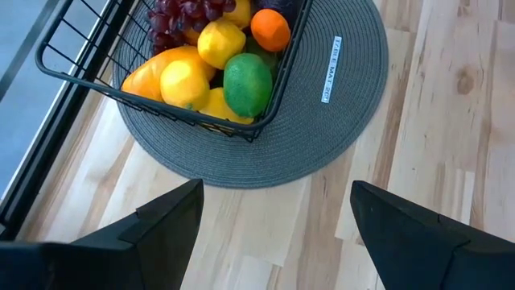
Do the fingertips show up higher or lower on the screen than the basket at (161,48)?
The fingertips are lower in the picture.
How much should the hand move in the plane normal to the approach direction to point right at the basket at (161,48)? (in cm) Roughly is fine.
Move the gripper 13 cm to the left and 6 cm up.
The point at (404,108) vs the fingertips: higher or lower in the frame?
The point at (404,108) is higher in the frame.
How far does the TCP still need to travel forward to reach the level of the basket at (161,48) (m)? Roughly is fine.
0.24 m more.
